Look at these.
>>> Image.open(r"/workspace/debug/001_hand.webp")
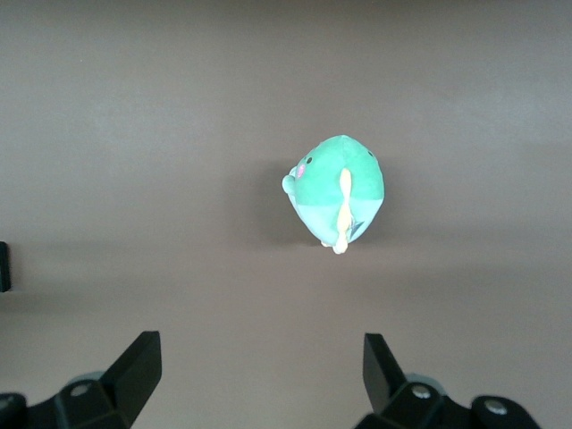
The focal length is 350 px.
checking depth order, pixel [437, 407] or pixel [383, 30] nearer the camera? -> Pixel [437, 407].
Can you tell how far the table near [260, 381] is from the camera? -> 59.3 cm.
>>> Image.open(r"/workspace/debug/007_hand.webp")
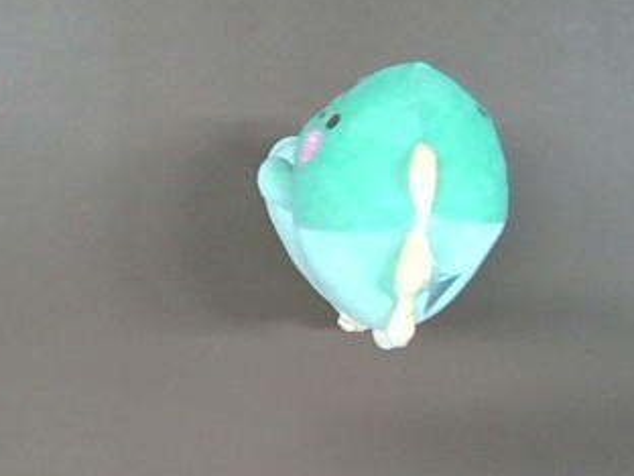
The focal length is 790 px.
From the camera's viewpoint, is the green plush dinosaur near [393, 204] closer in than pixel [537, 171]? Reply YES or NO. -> YES.
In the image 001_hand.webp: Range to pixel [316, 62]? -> 51.8 cm.
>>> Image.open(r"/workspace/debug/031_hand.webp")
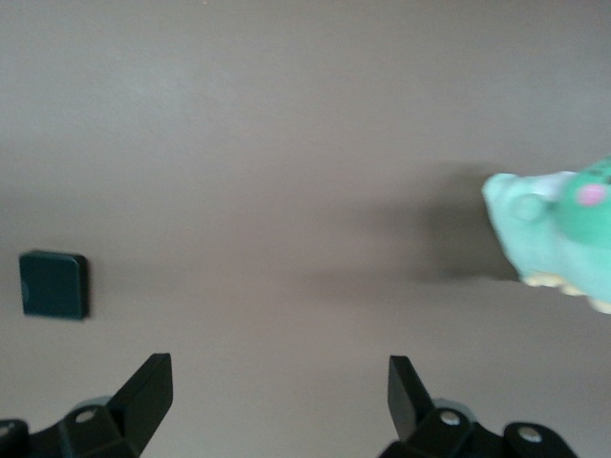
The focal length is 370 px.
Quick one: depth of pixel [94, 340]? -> 47.3 cm.
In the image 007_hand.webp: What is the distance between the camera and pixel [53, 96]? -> 50.9 cm.
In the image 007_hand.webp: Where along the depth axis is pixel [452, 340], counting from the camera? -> 55.1 cm.
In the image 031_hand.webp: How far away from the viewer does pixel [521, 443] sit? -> 9.3 cm.
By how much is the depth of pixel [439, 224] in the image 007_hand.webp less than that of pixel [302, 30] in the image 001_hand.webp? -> 15.4 cm.
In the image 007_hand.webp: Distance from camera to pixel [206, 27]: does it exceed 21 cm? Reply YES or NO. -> YES.
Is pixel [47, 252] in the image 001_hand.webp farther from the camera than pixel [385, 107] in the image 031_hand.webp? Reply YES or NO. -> YES.
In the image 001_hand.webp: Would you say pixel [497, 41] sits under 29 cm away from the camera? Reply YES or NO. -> NO.
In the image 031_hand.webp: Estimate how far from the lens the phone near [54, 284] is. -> 44.3 cm.
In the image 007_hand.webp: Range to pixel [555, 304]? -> 55.4 cm.
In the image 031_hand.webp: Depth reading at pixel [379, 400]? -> 48.1 cm.
